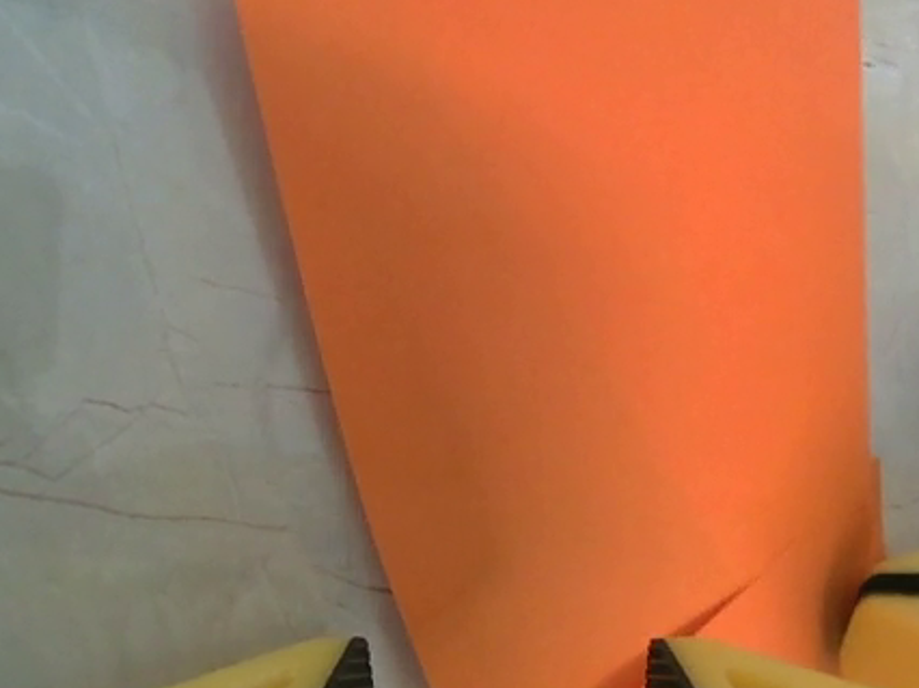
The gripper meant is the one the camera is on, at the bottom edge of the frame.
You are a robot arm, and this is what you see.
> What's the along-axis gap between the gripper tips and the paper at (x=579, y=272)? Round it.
For the fingertips to be even with the paper at (x=579, y=272), the arm must advance 0.03m.
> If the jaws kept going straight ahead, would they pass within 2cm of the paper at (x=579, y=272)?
No
